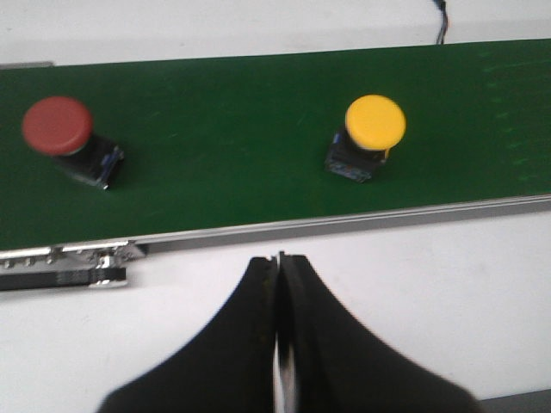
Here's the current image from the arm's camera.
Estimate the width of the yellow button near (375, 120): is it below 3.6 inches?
yes
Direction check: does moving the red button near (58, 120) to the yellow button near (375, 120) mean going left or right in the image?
right
